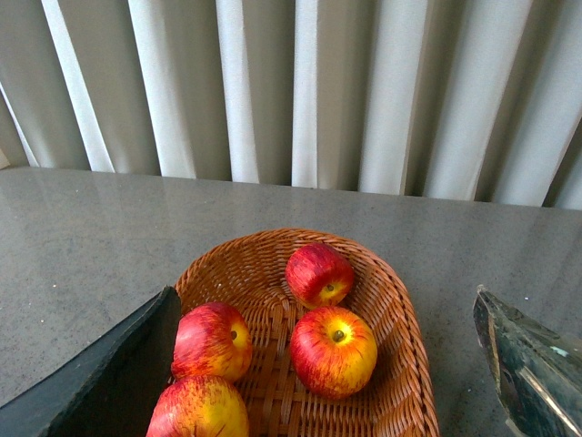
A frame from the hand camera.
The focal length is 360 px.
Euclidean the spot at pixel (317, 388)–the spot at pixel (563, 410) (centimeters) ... 25.3
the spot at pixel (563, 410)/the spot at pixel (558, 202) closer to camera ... spot at pixel (563, 410)
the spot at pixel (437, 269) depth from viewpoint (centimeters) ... 49.4
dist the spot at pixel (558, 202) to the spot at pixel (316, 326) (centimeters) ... 59.5
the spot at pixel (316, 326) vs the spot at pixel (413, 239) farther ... spot at pixel (413, 239)
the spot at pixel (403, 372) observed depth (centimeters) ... 28.6
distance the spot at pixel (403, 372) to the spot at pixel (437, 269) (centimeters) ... 24.2
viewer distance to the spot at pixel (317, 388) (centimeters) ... 29.9
